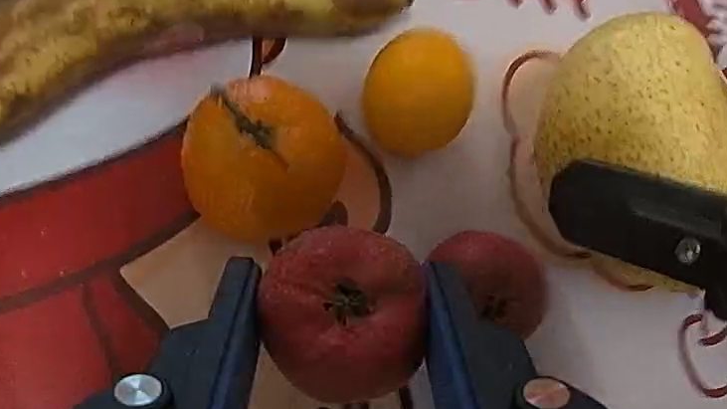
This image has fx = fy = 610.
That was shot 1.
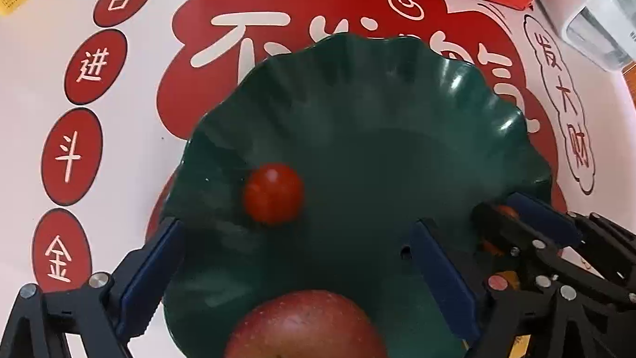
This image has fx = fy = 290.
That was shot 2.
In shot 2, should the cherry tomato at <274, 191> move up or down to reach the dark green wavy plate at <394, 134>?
up
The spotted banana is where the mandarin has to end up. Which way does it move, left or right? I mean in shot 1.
left
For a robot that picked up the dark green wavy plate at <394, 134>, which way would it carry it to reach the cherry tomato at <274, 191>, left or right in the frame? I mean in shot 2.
left
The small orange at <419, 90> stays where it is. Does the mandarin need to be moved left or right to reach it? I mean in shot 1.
right
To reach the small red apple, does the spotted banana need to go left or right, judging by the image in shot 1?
right
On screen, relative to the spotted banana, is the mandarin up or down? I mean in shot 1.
down
